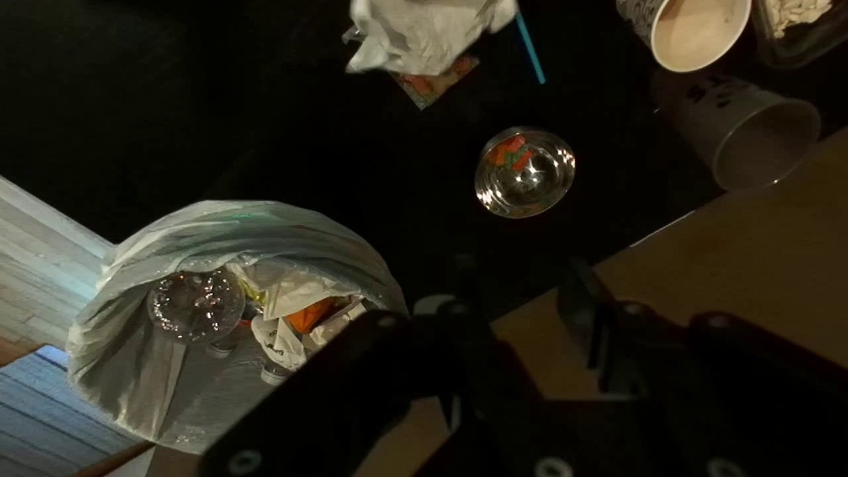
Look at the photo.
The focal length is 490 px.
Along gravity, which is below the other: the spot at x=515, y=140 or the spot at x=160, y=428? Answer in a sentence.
It's the spot at x=515, y=140.
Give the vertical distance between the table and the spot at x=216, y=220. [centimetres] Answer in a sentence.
It's 21.9 cm up.
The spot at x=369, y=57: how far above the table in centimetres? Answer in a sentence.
Its height is 1.5 cm.
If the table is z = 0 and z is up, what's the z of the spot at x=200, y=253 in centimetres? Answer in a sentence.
It's 26.3 cm up.
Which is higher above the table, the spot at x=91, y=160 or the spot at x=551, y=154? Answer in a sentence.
The spot at x=551, y=154 is higher.
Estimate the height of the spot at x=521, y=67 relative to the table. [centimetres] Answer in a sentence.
It's 0.0 cm up.
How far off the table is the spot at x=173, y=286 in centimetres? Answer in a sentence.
It's 23.2 cm up.
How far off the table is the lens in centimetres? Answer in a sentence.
The camera is at 53.9 cm.
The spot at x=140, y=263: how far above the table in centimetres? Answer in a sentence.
Its height is 25.8 cm.
